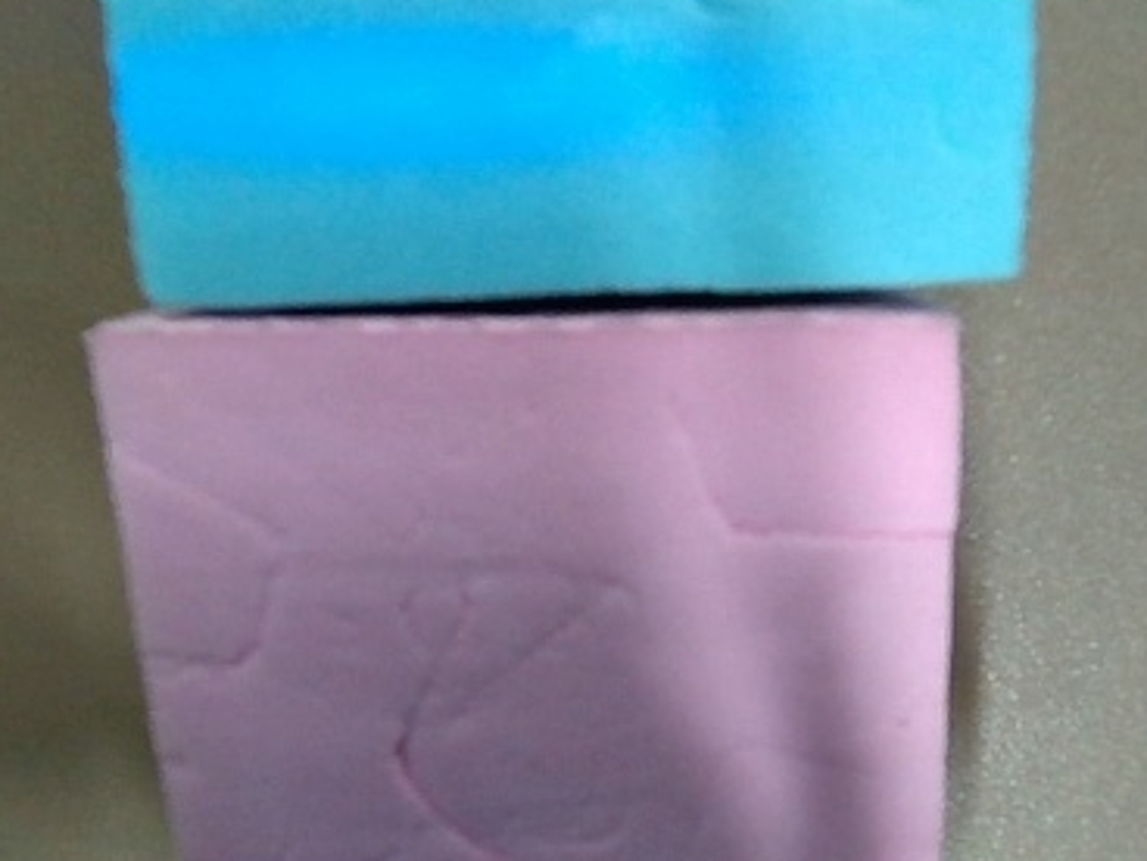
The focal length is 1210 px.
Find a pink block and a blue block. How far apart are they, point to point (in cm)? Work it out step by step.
Pink block: at (543, 622), depth: about 9.0 cm
Blue block: at (447, 51), depth: about 7.8 cm
Difference in the image plane: about 3.8 cm
Depth difference = 9.0 - 7.8 = 1.2 cm
Straight-line distance = sqrt(difference in the image plane^2 + depth difference^2) = sqrt(3.8^2 + 1.2^2) = 4.0 cm
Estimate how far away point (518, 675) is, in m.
0.091
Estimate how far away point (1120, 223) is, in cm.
13.6
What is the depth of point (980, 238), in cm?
8.3
